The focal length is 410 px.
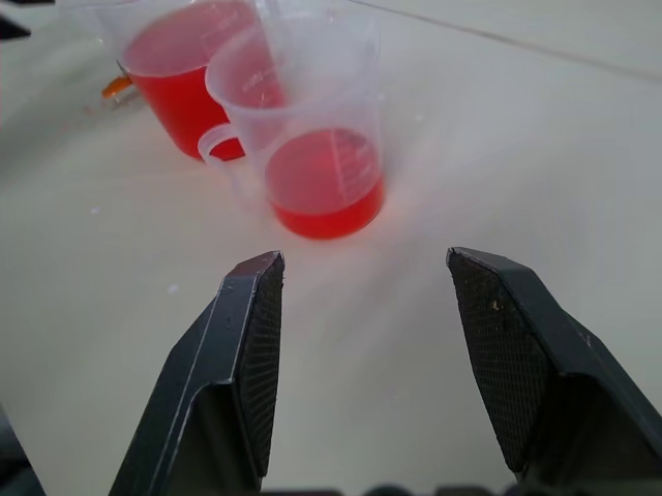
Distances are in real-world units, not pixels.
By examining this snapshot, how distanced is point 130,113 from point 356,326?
0.274 meters

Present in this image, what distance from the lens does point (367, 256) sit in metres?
0.216

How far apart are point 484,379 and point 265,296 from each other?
0.047 m

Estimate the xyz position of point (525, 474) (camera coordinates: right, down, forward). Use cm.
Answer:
(3.3, 3.7, 6.7)

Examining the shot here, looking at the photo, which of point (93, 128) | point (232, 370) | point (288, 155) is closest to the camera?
point (232, 370)

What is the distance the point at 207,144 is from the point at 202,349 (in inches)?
8.08

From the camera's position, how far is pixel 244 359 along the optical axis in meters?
0.064

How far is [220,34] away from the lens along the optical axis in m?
0.241

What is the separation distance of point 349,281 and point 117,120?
0.834 ft

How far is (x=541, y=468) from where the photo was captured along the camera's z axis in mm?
65

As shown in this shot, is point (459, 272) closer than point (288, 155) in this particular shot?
Yes

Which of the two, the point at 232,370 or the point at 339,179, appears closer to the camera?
the point at 232,370

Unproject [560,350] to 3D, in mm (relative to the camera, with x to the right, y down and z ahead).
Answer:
(35, 15, 61)

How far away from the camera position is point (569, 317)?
0.217 ft

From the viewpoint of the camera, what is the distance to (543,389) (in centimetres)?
6.1

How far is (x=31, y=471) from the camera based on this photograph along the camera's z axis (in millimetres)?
187

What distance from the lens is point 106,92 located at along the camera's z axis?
1.108ft

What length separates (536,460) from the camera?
0.066 meters

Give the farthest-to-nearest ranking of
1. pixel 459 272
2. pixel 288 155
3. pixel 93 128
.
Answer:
pixel 93 128
pixel 288 155
pixel 459 272

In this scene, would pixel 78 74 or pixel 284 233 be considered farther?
pixel 78 74

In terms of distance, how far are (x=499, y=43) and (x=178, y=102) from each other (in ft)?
0.756

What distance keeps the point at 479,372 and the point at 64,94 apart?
438mm

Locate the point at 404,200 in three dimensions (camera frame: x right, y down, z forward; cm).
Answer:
(4.6, -2.8, 23.3)
